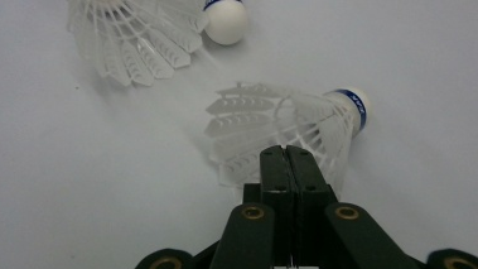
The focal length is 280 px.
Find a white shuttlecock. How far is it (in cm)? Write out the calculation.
Location: (138, 34)
Endpoints: (77, 42), (201, 42)
Size in the image = 201 - 77 = 124 px
True size ≈ 6.8 cm
Distance from the camera = focal length × true size / size in the image = 280 × 6.8 / 124 = 15.4 cm
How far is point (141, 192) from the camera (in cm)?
12.1
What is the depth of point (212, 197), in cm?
12.5
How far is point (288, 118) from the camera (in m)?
0.130
